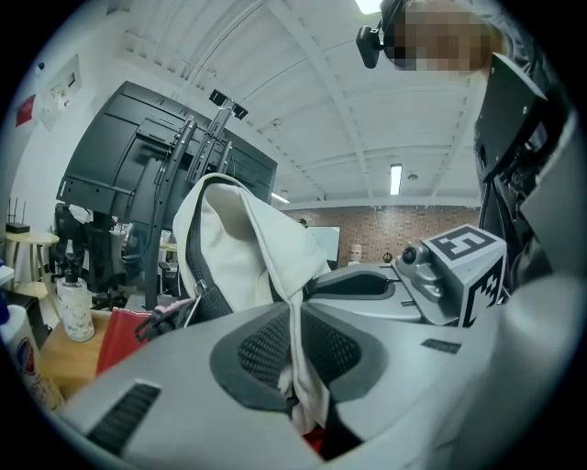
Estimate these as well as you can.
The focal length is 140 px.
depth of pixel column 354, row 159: 2.64m
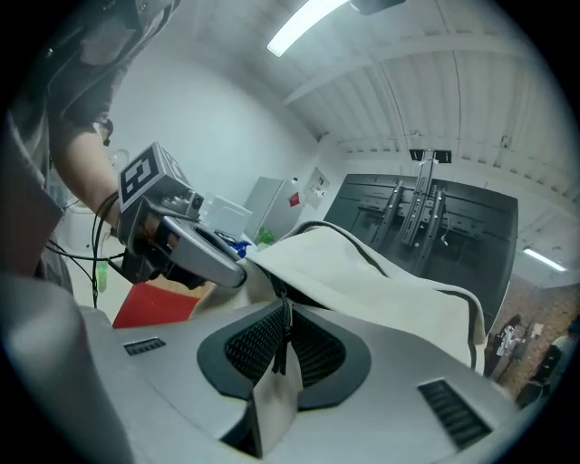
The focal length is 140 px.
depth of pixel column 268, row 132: 1.76m
